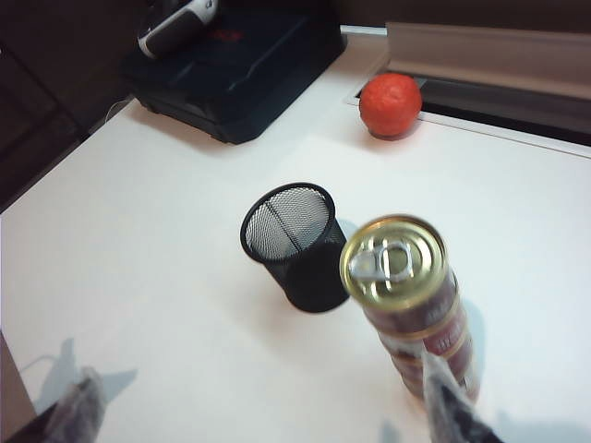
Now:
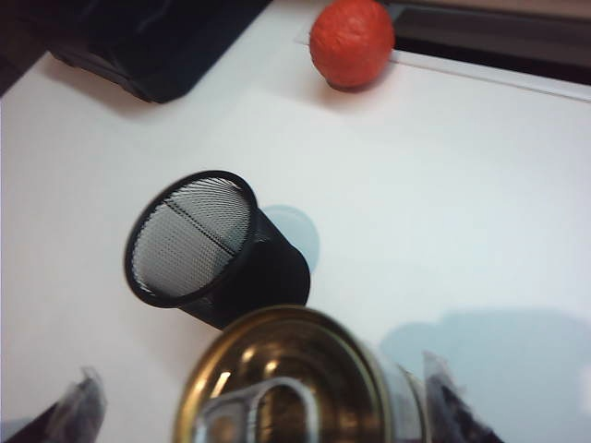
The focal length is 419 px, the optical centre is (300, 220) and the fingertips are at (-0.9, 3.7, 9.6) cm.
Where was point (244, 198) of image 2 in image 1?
[324, 205]
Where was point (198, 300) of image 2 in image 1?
[280, 265]
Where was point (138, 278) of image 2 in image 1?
[248, 244]
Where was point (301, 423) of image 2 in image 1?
[405, 258]
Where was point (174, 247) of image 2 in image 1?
[266, 235]
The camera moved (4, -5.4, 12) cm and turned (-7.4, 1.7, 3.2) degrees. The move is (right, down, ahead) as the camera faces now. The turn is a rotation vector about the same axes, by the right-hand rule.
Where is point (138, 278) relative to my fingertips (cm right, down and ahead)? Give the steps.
Match in image 1: (248, 244)
Lens distortion: small
Corrected for the turn = (248, 244) rotated by (7.4, -1.7, -3.2) degrees = (235, 193)
Disparity in x = 235 - 138 = 97 px
Pixels from centre = 235 - 300 = -65 px
Depth = (focal length * move right - pixels from centre * move ahead) / disparity = (419 * 4 - (-65) * 12) / 97 = (1676 - (-780)) / 97 = 2456 / 97 = 25.3 cm
Right of the camera = (x - centre x) * depth / focal length = (138 - 300) * 25.3 / 419 = -9.8 cm
Down from the camera = (y - centre y) * depth / focal length = (278 - 220) * 25.3 / 419 = 3.5 cm
Offset = (right, down, depth) - fingertips = (-9.8, 3.5, 25.3) - (-0.9, 3.7, 9.6) = (-8.9, -0.2, 15.7) cm
Between the fingers? no
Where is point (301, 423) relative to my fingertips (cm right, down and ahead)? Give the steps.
Match in image 1: (405, 258)
Lens distortion: small
Corrected for the turn = (405, 258) rotated by (7.4, -1.7, -3.2) degrees = (392, 198)
Disparity in y = 198 - 423 = -225 px
Pixels from centre = 198 - 220 = -22 px
Depth = (focal length * move down - pixels from centre * move ahead) / disparity = (419 * (-5.4) - (-22) * 12) / (-225) = (-2262.6 - (-264)) / (-225) = -1998.6 / (-225) = 8.9 cm
Right of the camera = (x - centre x) * depth / focal length = (301 - 300) * 8.9 / 419 = 0.0 cm
Down from the camera = (y - centre y) * depth / focal length = (423 - 220) * 8.9 / 419 = 4.3 cm
Offset = (right, down, depth) - fingertips = (0.0, 4.3, 8.9) - (-0.9, 3.7, 9.6) = (0.9, 0.6, -0.7) cm
Between the fingers? yes
